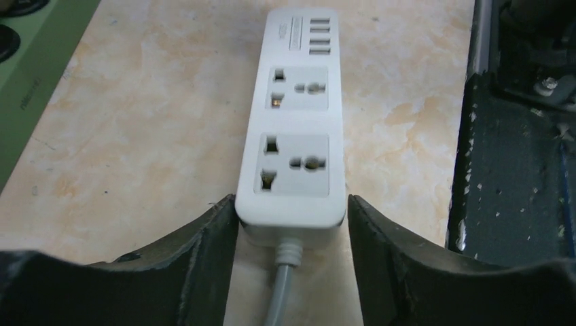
If the robot picked up the olive-green power strip at column 49, row 28 and carried it over to the socket at column 291, row 174, would it move up or down in the image?
(A) down
(B) up
Answer: (A)
Is the olive-green power strip at column 49, row 28 placed to the left of the hand?
(A) No
(B) Yes
Answer: (B)
Horizontally in the image, is the olive-green power strip at column 49, row 28 on the left or the right of the socket at column 291, row 174?
(A) left
(B) right
Answer: (A)
in the photo, does the white power strip at column 291, row 193 have to go down or up to get to the olive-green power strip at column 49, row 28?
(A) up
(B) down
Answer: (A)
To reach the white power strip at column 291, row 193, which way would the olive-green power strip at column 49, row 28 need to slide across the image, right or left?
(A) right
(B) left
Answer: (A)
